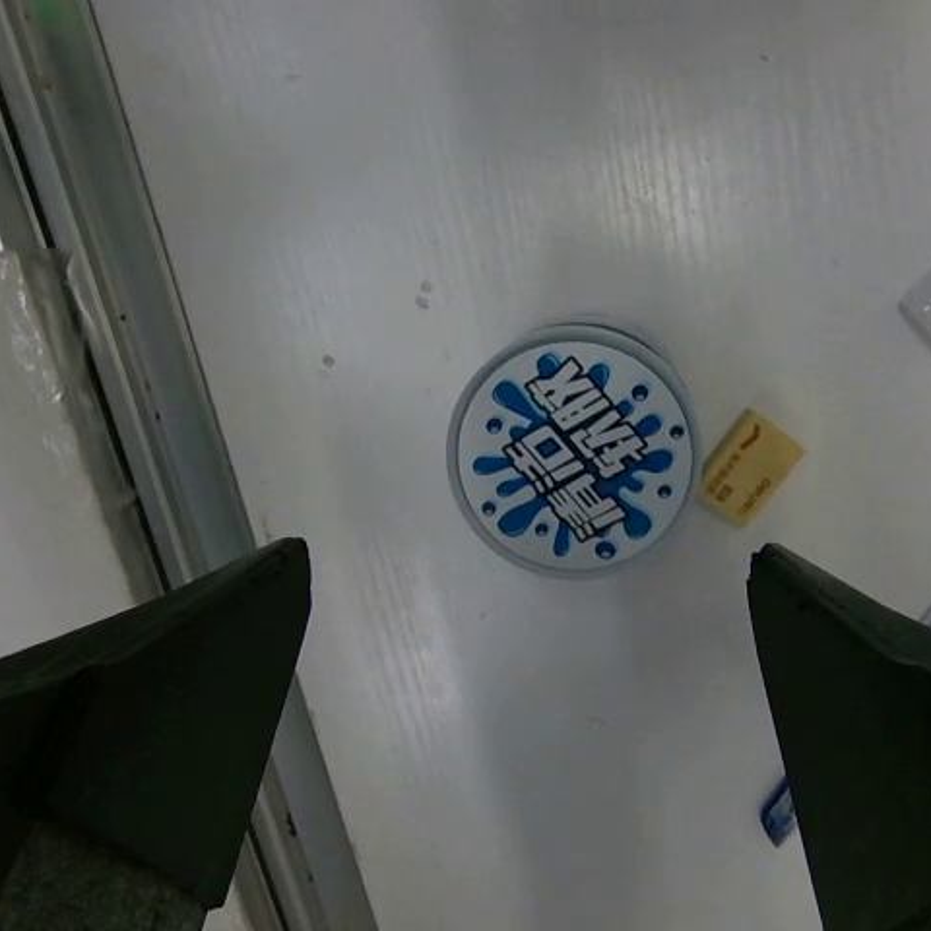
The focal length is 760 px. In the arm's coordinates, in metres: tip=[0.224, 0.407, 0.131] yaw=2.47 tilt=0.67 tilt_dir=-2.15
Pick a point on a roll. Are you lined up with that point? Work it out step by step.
Roll: pixel (573, 460)
Where the gripper would land if lowered straight down: (547, 501)
Gap right in the image: about 0.007 m
Gap up in the image: about 0.011 m
Image right, in the arm's axes = (cos(yaw), sin(yaw)) = (cos(2.47), sin(2.47)) = (-0.783, 0.622)
Image up, in the arm's axes = (-sin(yaw), cos(yaw)) = (-0.622, -0.783)
Move = gap right * image right + gap up * image up = 0.007 * (-0.783, 0.622) + 0.011 * (-0.622, -0.783) = (-0.012, -0.004) m
Target = tip + move = (0.224, 0.407) + (-0.012, -0.004) = (0.212, 0.403) m
Length of the move = sqrt((-0.012)^2 + (-0.004)^2) = 0.013 m
Lined up (within 0.02 m)? 0.013 < 0.02, so yes
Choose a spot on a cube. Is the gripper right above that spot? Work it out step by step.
Cube: pixel (751, 470)
Where the gripper would land if lowered straight down: (547, 501)
Gap right in the image: about 0.060 m
Gap up in the image: about -0.003 m
Image right, in the arm's axes = (cos(yaw), sin(yaw)) = (cos(2.47), sin(2.47)) = (-0.783, 0.622)
Image up, in the arm's axes = (-sin(yaw), cos(yaw)) = (-0.622, -0.783)
Move = gap right * image right + gap up * image up = 0.060 * (-0.783, 0.622) + (-0.003) * (-0.622, -0.783) = (-0.045, 0.040) m
Target = tip + move = (0.224, 0.407) + (-0.045, 0.040) = (0.179, 0.447) m
Length of the move = sqrt((-0.045)^2 + 0.040^2) = 0.060 m
Lined up (within 0.02 m)? 0.060 >= 0.02, so no
